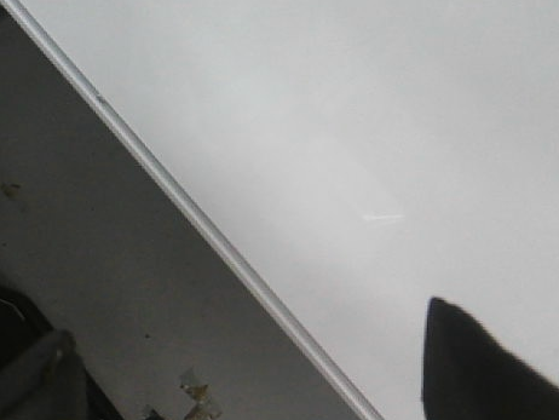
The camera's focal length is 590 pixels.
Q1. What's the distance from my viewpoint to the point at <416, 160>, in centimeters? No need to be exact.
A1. 36 cm

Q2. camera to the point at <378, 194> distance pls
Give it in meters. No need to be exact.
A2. 0.38 m

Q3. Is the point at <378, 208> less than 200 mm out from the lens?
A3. no

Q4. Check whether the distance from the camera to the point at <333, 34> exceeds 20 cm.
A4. yes

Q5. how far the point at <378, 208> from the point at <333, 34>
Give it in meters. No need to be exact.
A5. 0.11 m

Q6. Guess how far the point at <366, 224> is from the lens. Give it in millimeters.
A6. 396 mm

